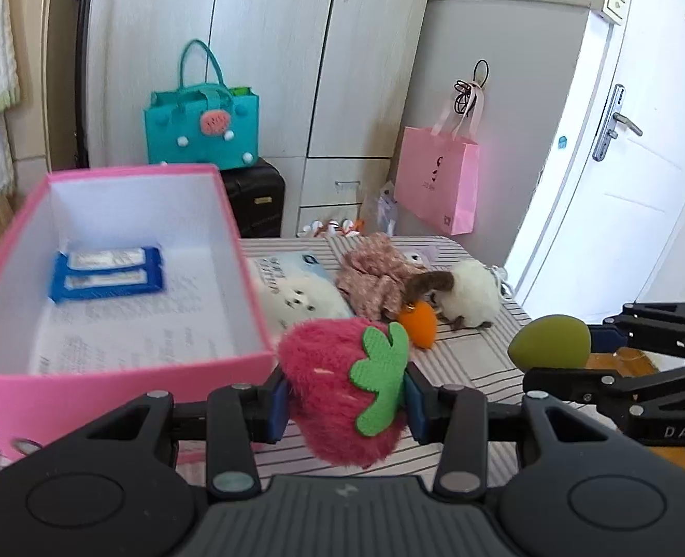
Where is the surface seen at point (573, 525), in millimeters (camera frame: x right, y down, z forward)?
(35, 38, 43)

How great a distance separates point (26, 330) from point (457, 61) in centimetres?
124.0

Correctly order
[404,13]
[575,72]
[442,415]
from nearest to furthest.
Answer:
[442,415] < [575,72] < [404,13]

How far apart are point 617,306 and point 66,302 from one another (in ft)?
5.715

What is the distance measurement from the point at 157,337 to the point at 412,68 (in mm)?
1261

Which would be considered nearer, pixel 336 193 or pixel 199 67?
pixel 199 67

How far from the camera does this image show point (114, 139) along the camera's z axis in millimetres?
915

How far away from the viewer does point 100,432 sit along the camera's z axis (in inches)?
2.79

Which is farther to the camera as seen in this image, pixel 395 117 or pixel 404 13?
pixel 395 117

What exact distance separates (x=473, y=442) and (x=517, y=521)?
0.029 m

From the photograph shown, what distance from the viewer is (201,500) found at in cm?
5.5

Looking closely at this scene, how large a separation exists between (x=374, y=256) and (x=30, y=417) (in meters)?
0.357

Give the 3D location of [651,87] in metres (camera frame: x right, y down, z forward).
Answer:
(0.870, -0.541, 0.726)

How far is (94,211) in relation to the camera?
369 millimetres

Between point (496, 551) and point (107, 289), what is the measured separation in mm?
399

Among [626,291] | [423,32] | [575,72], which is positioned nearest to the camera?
[575,72]

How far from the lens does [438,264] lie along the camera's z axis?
0.539m

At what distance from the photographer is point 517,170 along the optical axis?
884mm

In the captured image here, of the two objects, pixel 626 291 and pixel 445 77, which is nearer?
pixel 445 77

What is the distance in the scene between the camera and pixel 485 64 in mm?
928

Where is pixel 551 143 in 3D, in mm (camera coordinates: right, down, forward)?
(488, -316, 773)

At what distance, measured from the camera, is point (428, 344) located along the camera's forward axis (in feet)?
1.250

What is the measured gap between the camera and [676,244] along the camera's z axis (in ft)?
3.848
